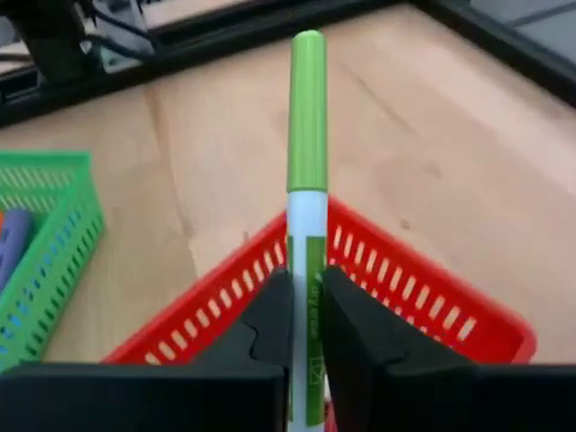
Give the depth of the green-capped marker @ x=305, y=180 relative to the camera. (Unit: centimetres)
Around 9.7 cm
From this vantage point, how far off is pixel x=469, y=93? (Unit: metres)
Around 0.302 m
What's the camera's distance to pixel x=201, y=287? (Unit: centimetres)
Around 15.7 cm
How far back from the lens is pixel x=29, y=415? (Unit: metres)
Around 0.033 m
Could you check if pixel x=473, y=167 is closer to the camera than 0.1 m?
No
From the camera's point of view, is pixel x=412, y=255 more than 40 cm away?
No
